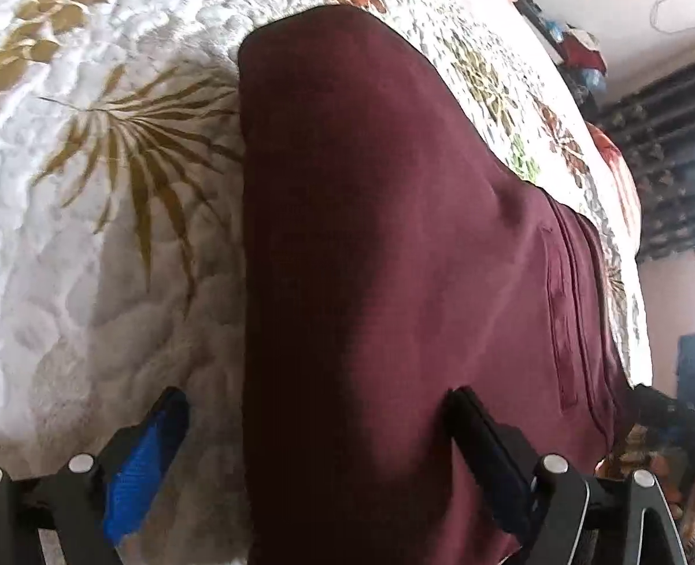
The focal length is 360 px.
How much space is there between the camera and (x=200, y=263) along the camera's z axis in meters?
0.11

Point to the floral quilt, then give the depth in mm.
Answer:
(28, 265), 76 mm

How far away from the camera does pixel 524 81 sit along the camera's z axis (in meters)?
0.44

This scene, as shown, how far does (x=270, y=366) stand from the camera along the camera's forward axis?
8.9 centimetres

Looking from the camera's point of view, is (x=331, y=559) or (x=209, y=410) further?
(x=209, y=410)

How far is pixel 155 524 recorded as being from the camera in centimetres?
7.9

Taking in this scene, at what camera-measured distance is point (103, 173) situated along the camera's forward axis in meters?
0.10

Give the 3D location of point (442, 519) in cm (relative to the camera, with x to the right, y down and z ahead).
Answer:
(2.9, 6.9, 8.5)

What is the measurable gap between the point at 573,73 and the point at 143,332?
247.7cm

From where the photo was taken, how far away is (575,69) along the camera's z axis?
154.0 cm

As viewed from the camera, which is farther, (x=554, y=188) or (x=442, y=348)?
(x=554, y=188)

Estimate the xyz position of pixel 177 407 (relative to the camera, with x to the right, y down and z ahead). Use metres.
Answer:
(-0.047, 0.035, 0.087)

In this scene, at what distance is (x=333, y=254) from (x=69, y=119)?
0.367 feet

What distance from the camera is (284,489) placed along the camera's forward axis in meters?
0.08

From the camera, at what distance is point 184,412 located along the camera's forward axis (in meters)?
0.09

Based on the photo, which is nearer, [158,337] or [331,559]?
[331,559]

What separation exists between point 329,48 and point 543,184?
0.31m

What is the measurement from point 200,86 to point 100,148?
5.3cm
